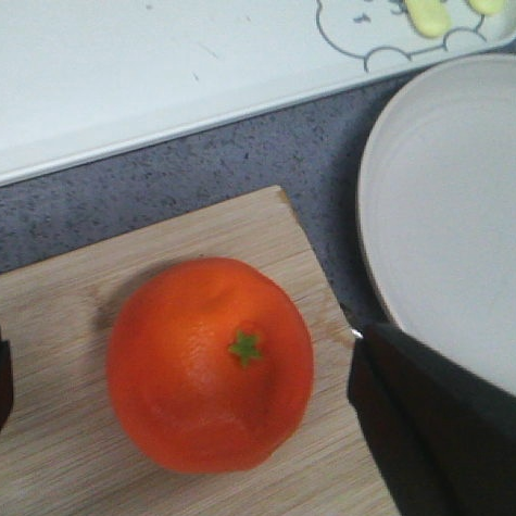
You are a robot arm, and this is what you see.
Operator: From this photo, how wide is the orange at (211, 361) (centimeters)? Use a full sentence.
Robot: Width-wise, the orange at (211, 361) comes in at 6.9 centimetres.
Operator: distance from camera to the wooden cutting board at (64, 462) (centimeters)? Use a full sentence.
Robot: From the viewpoint of this photo, the wooden cutting board at (64, 462) is 19.4 centimetres away.
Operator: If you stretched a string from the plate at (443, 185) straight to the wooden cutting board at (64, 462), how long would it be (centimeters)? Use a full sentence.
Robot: Between the plate at (443, 185) and the wooden cutting board at (64, 462), the distance is 22.6 centimetres.
